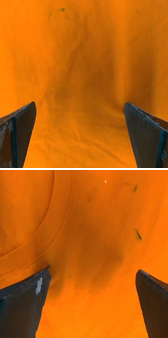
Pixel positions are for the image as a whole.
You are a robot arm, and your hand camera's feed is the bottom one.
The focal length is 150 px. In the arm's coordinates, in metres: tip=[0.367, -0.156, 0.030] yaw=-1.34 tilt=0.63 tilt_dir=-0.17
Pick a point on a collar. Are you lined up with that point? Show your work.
Collar: pixel (9, 261)
Spot straight below the gripper: (87, 269)
Gap right in the image ≈ -0.073 m
Gap up in the image ≈ 0.015 m
Image right, in the arm's axes = (cos(yaw), sin(yaw)) = (cos(-1.34), sin(-1.34)) = (0.229, -0.973)
Image up, in the arm's axes = (-sin(yaw), cos(yaw)) = (0.973, 0.229)
Move = gap right × image right + gap up × image up = -0.073 × (0.229, -0.973) + 0.015 × (0.973, 0.229) = (-0.002, 0.074) m
Target = tip + move = (0.367, -0.156) + (-0.002, 0.074) = (0.365, -0.082) m
Length of the move = √((-0.002)² + 0.074²) = 0.074 m
Lined up (within 0.02 m)? 0.074 ≥ 0.02, so no
